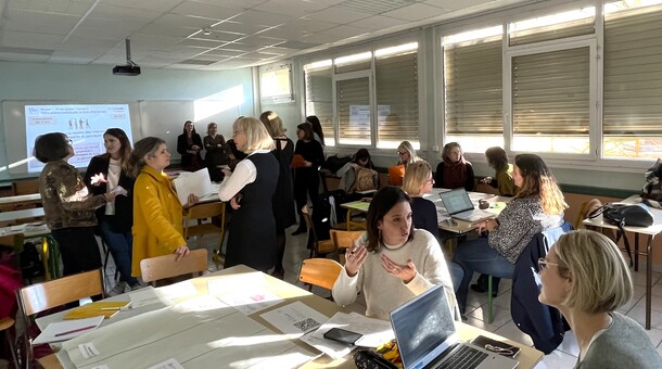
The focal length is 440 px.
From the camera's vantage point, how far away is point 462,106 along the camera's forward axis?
6.11 metres

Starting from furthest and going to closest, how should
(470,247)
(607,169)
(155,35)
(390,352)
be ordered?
1. (155,35)
2. (607,169)
3. (470,247)
4. (390,352)

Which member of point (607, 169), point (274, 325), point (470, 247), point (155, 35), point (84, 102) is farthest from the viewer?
point (84, 102)

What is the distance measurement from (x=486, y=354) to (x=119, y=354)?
1.26 m

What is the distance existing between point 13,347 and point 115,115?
704cm

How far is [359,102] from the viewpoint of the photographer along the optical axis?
7.69 metres

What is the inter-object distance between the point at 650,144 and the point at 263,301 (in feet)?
14.5

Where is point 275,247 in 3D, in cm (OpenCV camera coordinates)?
(-39, 44, 304)

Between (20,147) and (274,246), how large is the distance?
715 cm

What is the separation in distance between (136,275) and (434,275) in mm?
1970

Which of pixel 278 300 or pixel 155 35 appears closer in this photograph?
pixel 278 300

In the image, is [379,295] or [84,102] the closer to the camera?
[379,295]

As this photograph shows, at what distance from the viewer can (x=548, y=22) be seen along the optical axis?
5.04m

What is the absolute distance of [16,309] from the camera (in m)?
2.59

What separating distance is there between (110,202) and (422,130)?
4.44m

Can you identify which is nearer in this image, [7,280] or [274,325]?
[274,325]

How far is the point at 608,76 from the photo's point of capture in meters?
4.66

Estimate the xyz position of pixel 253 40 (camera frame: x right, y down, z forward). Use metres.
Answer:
(-1.15, -2.13, 6.53)

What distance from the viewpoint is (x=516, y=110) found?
5516 millimetres

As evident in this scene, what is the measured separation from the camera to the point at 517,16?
5.24 meters

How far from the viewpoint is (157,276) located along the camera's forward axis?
250cm

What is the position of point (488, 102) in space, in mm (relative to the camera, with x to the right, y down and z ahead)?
(2079, -1079, 5801)

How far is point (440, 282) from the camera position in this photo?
1.90 meters
